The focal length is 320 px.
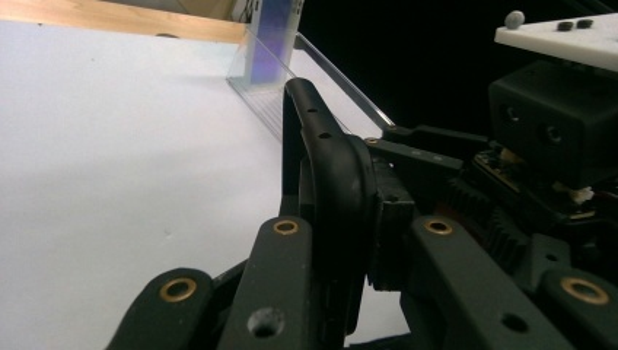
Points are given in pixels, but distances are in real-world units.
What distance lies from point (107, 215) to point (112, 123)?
0.305 feet

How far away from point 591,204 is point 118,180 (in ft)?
0.90

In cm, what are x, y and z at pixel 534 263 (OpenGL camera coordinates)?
(5.6, -2.2, -7.8)

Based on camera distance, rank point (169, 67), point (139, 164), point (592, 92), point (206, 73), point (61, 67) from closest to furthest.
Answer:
point (592, 92), point (139, 164), point (61, 67), point (169, 67), point (206, 73)

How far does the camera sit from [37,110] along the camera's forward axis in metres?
0.24

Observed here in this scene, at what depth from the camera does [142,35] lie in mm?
369

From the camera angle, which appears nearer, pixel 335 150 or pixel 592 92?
pixel 335 150

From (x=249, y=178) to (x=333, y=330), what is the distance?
22.6 cm

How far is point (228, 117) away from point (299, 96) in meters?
0.24

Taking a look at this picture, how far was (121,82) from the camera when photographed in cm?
30.3

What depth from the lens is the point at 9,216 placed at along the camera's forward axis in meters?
0.18

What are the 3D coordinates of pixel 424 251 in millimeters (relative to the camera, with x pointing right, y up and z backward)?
(24, -16, -66)

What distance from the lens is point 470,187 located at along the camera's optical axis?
140mm

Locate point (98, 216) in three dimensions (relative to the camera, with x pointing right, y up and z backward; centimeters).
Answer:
(-14.1, -2.8, -21.0)

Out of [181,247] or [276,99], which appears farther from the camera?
[276,99]

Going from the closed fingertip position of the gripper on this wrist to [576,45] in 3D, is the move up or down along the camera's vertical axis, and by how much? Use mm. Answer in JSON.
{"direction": "up", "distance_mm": 45}

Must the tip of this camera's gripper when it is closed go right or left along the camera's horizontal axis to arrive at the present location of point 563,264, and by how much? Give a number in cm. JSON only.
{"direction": "right", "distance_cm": 5.3}

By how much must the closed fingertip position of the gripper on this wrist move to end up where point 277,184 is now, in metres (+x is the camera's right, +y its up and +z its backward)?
(-0.041, -0.007, -0.206)

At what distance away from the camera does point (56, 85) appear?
26.2 centimetres

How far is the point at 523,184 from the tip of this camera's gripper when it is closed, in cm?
7.7

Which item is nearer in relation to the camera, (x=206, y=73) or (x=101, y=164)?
(x=101, y=164)

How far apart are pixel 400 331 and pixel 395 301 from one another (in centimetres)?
2.8

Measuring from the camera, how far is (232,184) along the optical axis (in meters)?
0.29

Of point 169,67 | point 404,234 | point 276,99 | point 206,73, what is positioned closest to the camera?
point 404,234

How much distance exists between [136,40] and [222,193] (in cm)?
22.4

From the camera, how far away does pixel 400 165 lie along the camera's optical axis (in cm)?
14.7

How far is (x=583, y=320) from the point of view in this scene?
0.171 ft
